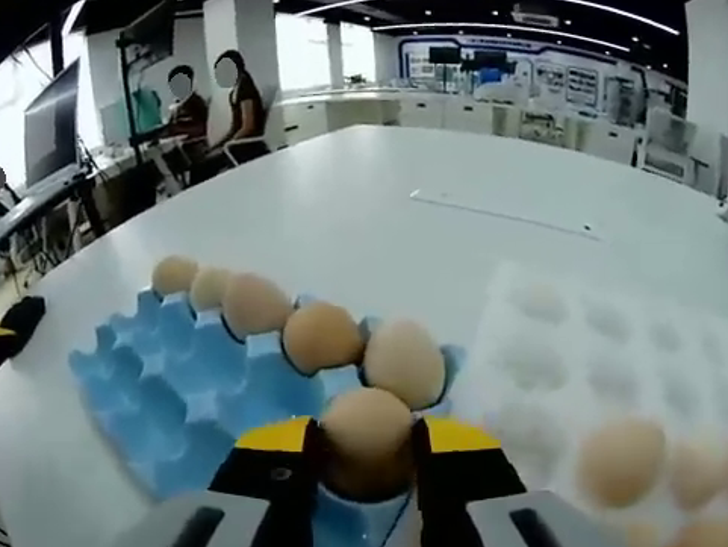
Is the horizontal gap from the blue egg tray at (171, 385) to the right edge bigger than half the image width? Return JSON. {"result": "yes"}
If I flick the blue egg tray at (171, 385) sideways toward whichever left-or-right border of the image is farthest, does it go right or left? Return JSON. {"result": "right"}
